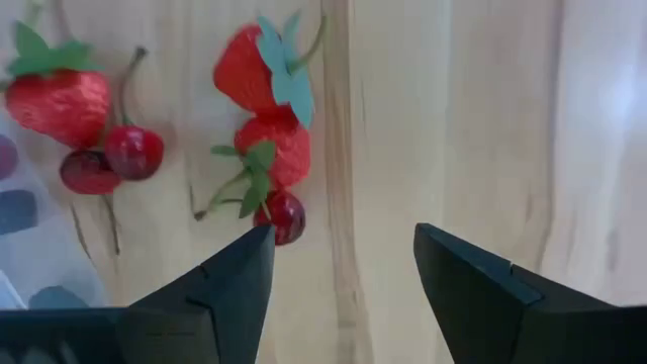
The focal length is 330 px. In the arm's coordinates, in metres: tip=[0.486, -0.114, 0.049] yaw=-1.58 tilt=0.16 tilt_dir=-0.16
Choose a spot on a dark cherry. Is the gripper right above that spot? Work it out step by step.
Dark cherry: pixel (286, 208)
Spot straight below the gripper: (342, 200)
Gap right in the picture: about -0.025 m
Gap up in the picture: about 0.001 m
Picture right, in the arm's axes = (cos(yaw), sin(yaw)) = (cos(-1.58), sin(-1.58)) = (-0.009, -1.000)
Picture up, in the arm's axes = (-sin(yaw), cos(yaw)) = (1.000, -0.009)
Move = gap right * picture right + gap up * picture up = -0.025 * (-0.009, -1.000) + 0.001 * (1.000, -0.009) = (0.001, 0.025) m
New position = tip + move = (0.486, -0.114) + (0.001, 0.025) = (0.487, -0.089) m
Distance to move = sqrt(0.001^2 + 0.025^2) = 0.025 m
Lined up (within 0.02 m)? 0.025 >= 0.02, so no
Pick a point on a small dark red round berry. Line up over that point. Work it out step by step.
Small dark red round berry: pixel (133, 145)
Spot straight below the gripper: (342, 200)
Gap right in the picture: about -0.083 m
Gap up in the picture: about 0.028 m
Picture right, in the arm's axes = (cos(yaw), sin(yaw)) = (cos(-1.58), sin(-1.58)) = (-0.009, -1.000)
Picture up, in the arm's axes = (-sin(yaw), cos(yaw)) = (1.000, -0.009)
Move = gap right * picture right + gap up * picture up = -0.083 * (-0.009, -1.000) + 0.028 * (1.000, -0.009) = (0.029, 0.083) m
New position = tip + move = (0.486, -0.114) + (0.029, 0.083) = (0.515, -0.031) m
Distance to move = sqrt(0.029^2 + 0.083^2) = 0.088 m
Already lined up (within 0.02 m)? 0.088 >= 0.02, so no
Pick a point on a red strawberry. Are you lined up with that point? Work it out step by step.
Red strawberry: pixel (241, 72)
Spot straight below the gripper: (342, 200)
Gap right in the picture: about -0.042 m
Gap up in the picture: about 0.056 m
Picture right, in the arm's axes = (cos(yaw), sin(yaw)) = (cos(-1.58), sin(-1.58)) = (-0.009, -1.000)
Picture up, in the arm's axes = (-sin(yaw), cos(yaw)) = (1.000, -0.009)
Move = gap right * picture right + gap up * picture up = -0.042 * (-0.009, -1.000) + 0.056 * (1.000, -0.009) = (0.056, 0.041) m
New position = tip + move = (0.486, -0.114) + (0.056, 0.041) = (0.542, -0.073) m
Distance to move = sqrt(0.056^2 + 0.041^2) = 0.069 m
Lined up (within 0.02 m)? 0.069 >= 0.02, so no
